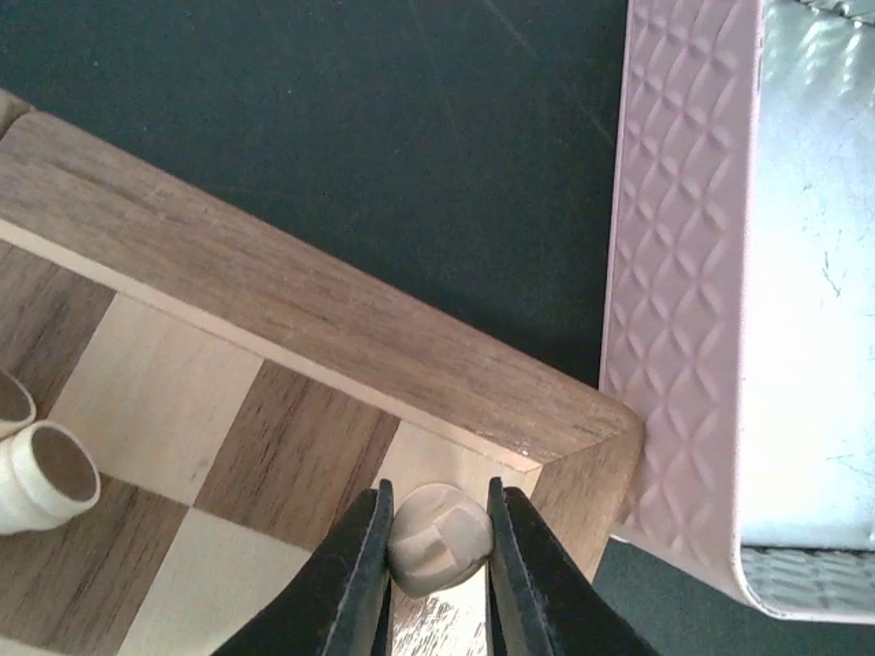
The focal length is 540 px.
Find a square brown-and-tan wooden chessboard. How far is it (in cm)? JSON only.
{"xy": [241, 379], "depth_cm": 10.3}
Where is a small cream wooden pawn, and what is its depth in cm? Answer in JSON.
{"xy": [442, 529], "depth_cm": 7.3}
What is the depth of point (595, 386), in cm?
14.9
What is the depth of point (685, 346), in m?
0.116
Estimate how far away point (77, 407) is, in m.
0.096
